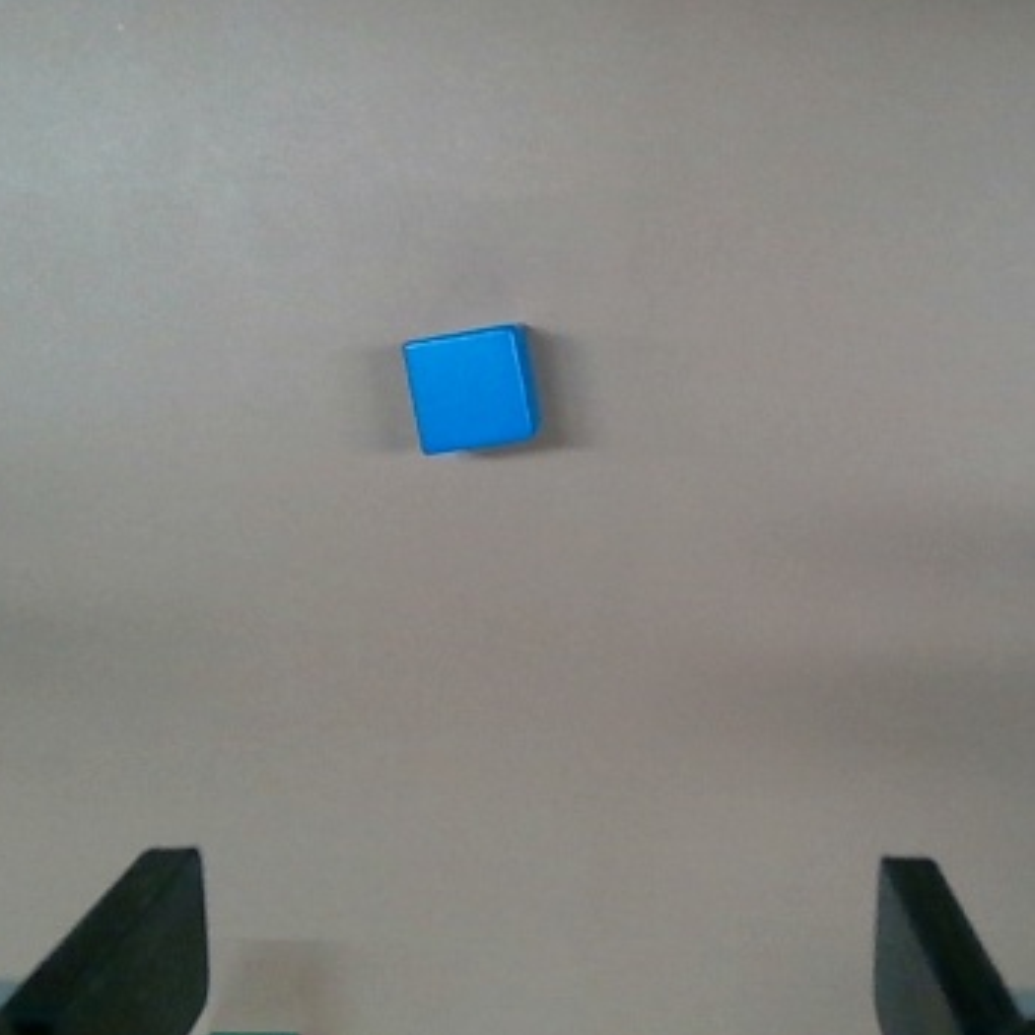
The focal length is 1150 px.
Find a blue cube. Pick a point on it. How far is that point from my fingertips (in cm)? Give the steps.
Where the fingertips would meet: at (553, 885), depth ≈ 16.4 cm
Blue cube: at (471, 391), depth ≈ 49.3 cm
Ahead = object depth - fingertip depth = 49.3 - 16.4 = 32.9 cm
Right of the fingertips ≈ -5.7 cm
Down from the fingertips ≈ -9.3 cm
Straight-line distance = √(ahead² + right² + down²) = √(32.9² + (-5.7)² + (-9.3)²) = 34.7 cm
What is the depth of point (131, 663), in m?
0.564
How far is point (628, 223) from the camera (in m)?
0.531
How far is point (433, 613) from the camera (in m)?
0.559
